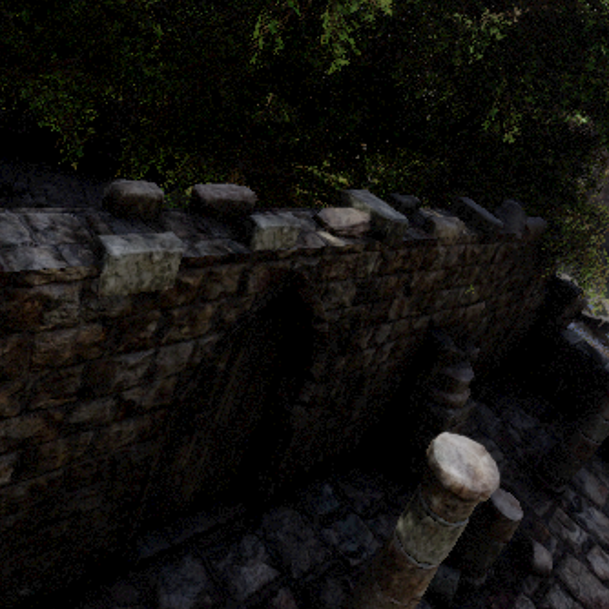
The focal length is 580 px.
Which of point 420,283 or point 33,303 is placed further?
point 420,283

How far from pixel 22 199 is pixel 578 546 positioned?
47.6 feet

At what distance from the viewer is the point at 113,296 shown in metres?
4.60

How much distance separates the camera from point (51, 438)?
521 centimetres

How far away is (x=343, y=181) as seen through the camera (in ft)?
27.5

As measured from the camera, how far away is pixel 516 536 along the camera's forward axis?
10.3 meters

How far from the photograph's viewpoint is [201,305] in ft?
17.4

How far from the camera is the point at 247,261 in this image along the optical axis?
5.31 meters

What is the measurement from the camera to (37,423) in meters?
4.99

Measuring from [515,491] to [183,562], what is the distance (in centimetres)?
646

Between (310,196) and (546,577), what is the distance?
7323mm

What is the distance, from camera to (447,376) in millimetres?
9485

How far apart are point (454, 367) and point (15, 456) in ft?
21.9

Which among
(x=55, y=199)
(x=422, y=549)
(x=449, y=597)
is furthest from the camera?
(x=55, y=199)

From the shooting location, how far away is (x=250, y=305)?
5.77m

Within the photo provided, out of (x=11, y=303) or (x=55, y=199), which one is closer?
(x=11, y=303)

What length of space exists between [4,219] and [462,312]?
7073 mm

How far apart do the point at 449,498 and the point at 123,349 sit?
9.54 feet

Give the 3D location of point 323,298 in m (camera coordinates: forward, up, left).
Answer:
(6.54, 0.10, -0.25)

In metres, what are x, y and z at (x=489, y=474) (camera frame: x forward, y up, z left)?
(4.80, -1.37, -1.54)

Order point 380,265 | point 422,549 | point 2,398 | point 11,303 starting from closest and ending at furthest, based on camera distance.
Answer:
point 11,303 → point 2,398 → point 422,549 → point 380,265

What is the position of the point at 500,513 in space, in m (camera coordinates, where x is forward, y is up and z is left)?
(8.37, -2.92, -2.83)

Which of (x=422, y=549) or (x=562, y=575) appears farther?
(x=562, y=575)
